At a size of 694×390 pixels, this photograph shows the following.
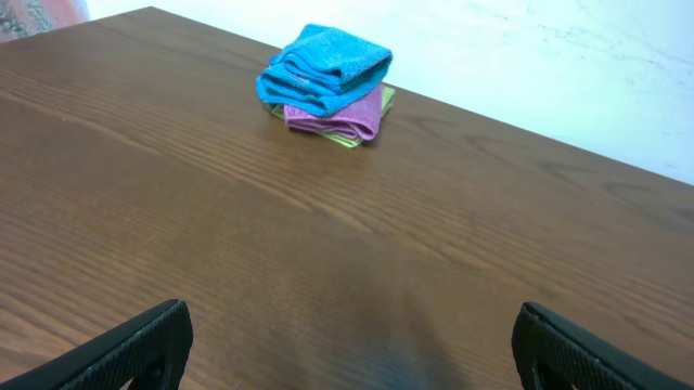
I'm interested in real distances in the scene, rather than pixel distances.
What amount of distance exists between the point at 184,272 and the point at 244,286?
0.147ft

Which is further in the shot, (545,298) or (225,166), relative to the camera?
(225,166)

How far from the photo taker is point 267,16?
62.4 centimetres

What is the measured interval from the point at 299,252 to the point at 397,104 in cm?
33.3

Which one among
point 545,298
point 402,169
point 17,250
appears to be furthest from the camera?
point 402,169

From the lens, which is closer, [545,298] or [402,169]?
[545,298]

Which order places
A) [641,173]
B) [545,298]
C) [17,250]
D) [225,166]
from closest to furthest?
[17,250] → [545,298] → [225,166] → [641,173]

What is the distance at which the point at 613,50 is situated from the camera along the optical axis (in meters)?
0.508

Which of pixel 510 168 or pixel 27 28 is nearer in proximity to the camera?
pixel 510 168

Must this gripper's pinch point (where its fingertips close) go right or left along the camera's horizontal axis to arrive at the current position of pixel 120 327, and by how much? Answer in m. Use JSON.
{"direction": "left", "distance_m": 0.048}

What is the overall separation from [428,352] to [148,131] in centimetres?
34.4

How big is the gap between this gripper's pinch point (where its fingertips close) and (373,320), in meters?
0.177

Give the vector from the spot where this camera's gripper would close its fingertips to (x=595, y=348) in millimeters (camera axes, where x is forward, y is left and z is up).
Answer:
(-27, -49, 4)

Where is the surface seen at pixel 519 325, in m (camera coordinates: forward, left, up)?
(0.093, -0.045, -0.034)

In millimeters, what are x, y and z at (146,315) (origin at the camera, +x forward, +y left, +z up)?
(81, 47, -28)

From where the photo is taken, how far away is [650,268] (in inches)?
14.85

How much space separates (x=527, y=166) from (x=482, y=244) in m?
0.201

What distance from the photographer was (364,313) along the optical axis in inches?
10.40

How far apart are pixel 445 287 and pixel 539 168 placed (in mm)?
291

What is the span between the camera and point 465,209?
385mm

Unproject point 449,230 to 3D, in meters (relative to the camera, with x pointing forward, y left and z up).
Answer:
(0.354, -0.100, -0.034)

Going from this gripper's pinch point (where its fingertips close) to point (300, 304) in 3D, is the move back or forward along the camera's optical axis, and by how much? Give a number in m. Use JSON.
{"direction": "forward", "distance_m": 0.163}

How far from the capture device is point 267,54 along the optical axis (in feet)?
1.899

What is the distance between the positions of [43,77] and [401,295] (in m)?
0.465

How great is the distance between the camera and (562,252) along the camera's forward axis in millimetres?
366

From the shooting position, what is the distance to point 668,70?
0.502 metres

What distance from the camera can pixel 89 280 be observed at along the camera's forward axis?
9.36 inches
